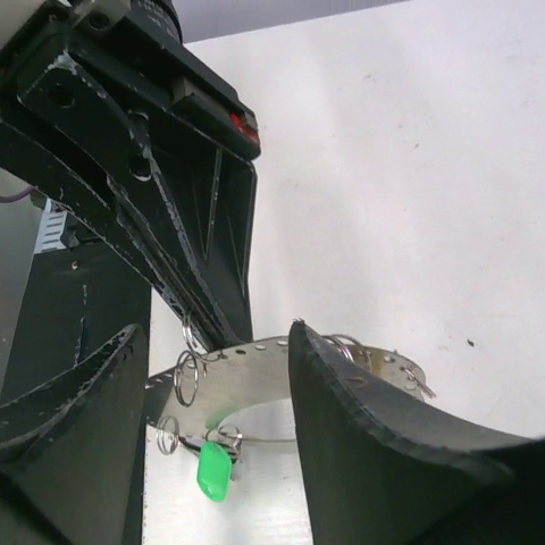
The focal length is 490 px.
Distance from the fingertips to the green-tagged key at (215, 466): 163 millimeters.
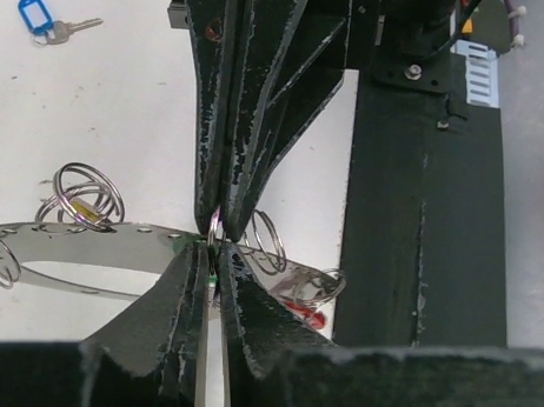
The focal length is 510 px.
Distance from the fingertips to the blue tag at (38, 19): 392 millimeters.
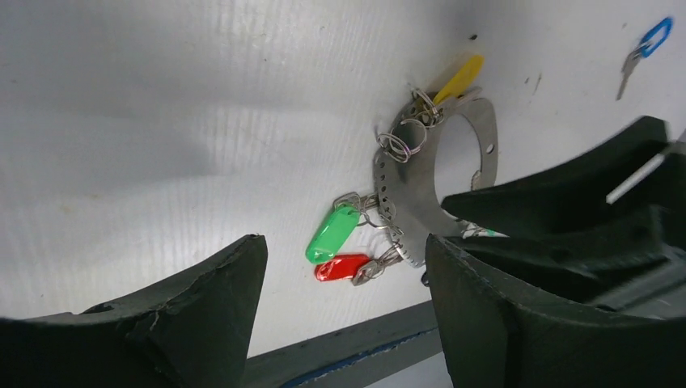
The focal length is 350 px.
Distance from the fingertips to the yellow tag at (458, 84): 141 millimeters.
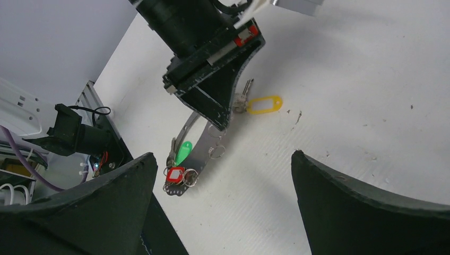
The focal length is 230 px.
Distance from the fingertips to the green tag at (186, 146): 230 millimeters.
